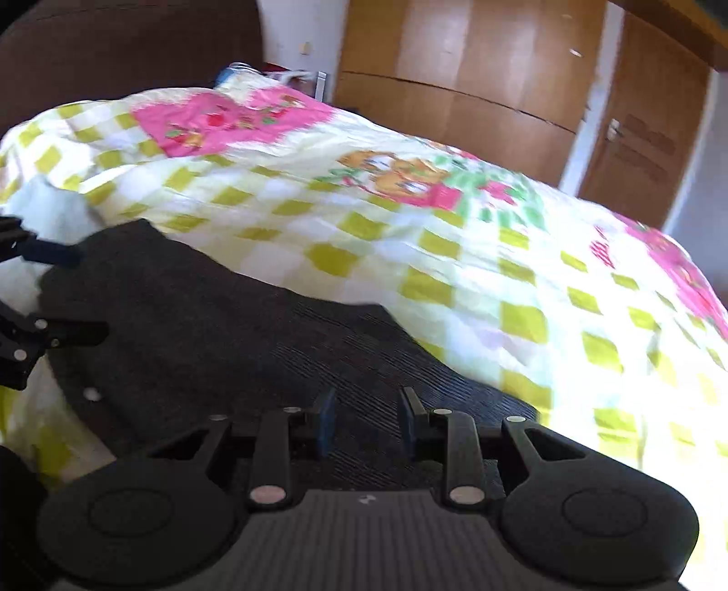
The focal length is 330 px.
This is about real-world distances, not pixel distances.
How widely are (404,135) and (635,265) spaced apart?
84.1 centimetres

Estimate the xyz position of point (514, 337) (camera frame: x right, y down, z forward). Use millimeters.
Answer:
(145, 21, 312)

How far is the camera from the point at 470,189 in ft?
2.179

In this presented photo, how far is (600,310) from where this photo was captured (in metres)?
0.387

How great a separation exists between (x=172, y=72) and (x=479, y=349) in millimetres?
1211

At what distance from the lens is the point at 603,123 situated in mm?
1801

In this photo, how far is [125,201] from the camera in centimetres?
41.2

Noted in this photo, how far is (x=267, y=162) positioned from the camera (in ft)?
2.022

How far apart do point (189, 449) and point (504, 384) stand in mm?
251

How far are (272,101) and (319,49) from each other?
3.601 feet

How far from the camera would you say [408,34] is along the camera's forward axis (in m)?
1.592

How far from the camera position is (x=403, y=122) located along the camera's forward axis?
1.967 m

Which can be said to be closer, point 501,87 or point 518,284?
point 518,284

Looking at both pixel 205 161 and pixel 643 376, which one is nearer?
pixel 643 376

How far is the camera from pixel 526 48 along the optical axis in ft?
4.556

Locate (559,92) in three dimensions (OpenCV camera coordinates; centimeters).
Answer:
(116.6, -135.7, 148.4)

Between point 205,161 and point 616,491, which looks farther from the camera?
point 205,161
